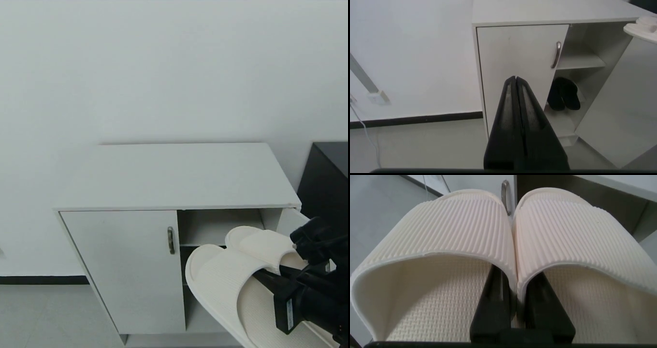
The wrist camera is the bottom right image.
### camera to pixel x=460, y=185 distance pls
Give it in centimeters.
The depth is 77.7 cm.

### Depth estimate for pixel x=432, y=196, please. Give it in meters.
Its depth is about 1.071 m.

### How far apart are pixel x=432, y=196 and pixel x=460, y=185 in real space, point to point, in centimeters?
40.4 cm

